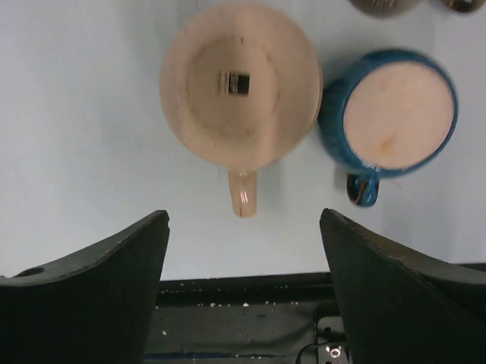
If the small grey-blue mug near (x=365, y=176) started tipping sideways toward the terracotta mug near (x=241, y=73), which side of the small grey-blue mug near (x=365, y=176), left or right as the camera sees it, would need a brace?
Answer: left
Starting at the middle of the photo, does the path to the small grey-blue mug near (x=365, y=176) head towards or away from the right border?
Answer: towards
